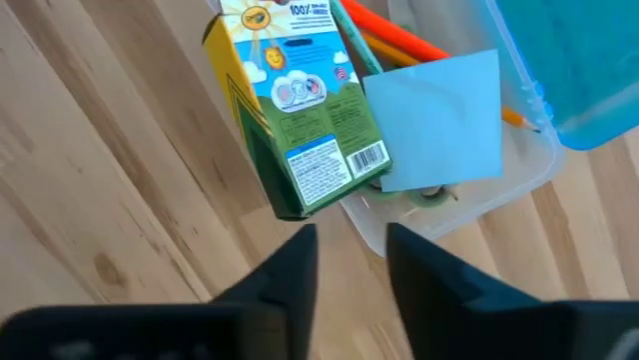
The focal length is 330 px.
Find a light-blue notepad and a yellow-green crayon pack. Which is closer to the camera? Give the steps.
Light-blue notepad: at (438, 119), depth ≈ 18.5 cm
Yellow-green crayon pack: at (299, 110), depth ≈ 15.6 cm
Comparison: 15.6 < 18.5
Answer: yellow-green crayon pack
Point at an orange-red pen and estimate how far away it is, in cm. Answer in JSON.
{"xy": [388, 36], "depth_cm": 19.9}
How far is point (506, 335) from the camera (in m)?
0.047
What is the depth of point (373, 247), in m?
0.258
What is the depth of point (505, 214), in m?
0.248
